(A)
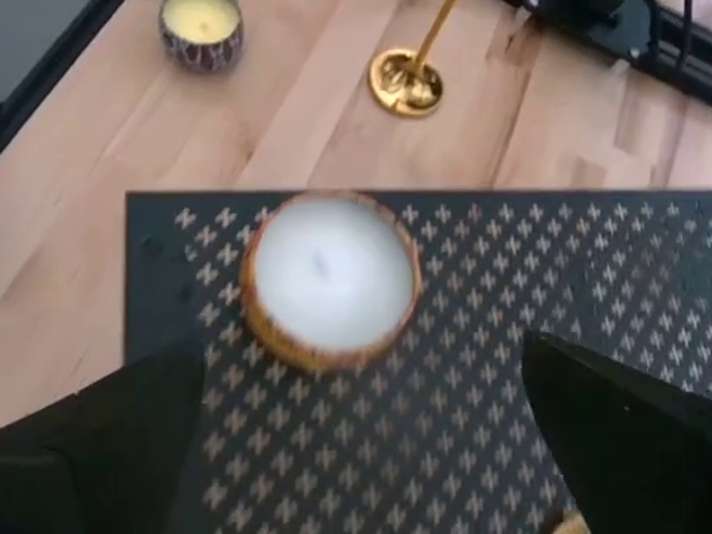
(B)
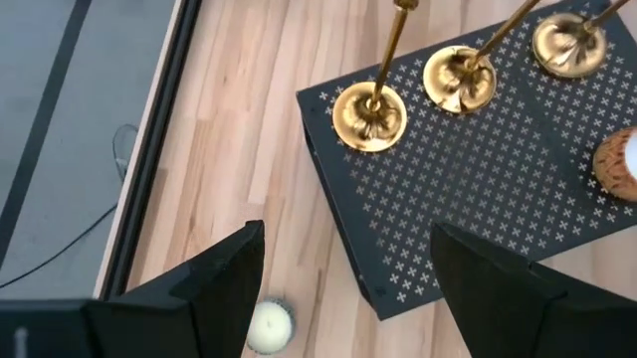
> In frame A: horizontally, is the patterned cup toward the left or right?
left
